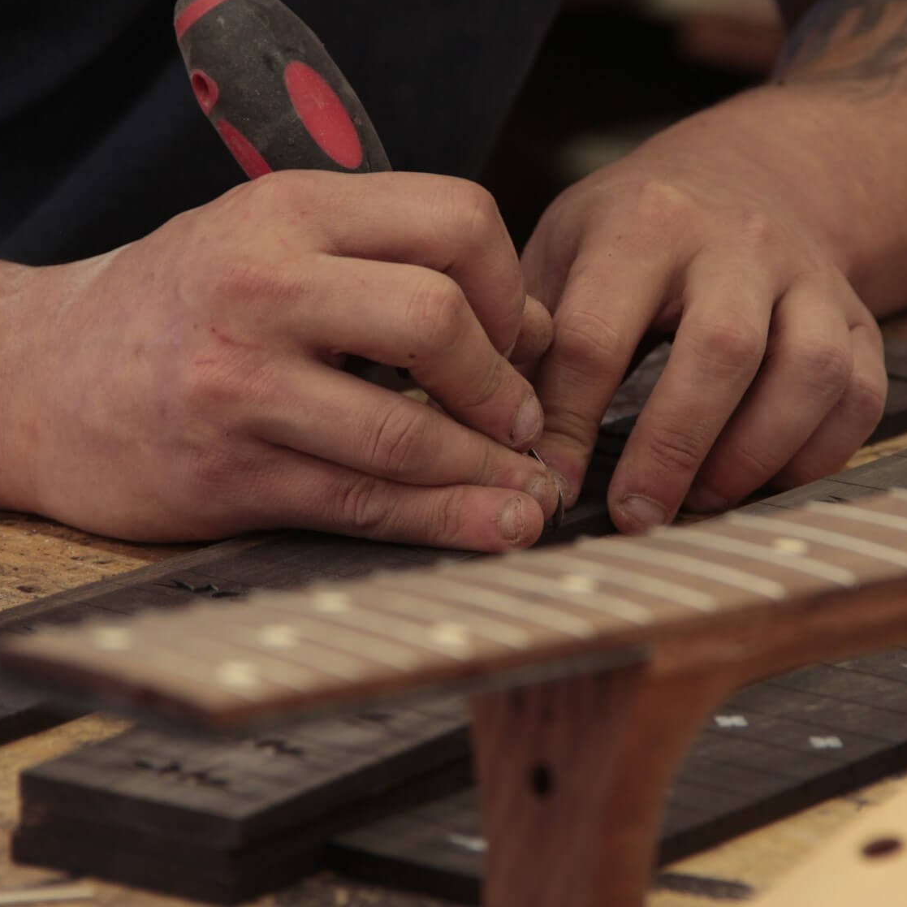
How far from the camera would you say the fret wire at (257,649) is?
around 56.4 centimetres

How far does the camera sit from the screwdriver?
around 85.8 centimetres

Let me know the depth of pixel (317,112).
around 87.2 centimetres

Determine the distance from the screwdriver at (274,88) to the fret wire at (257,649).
around 33.2 centimetres

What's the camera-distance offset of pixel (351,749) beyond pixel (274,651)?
around 12.8 centimetres

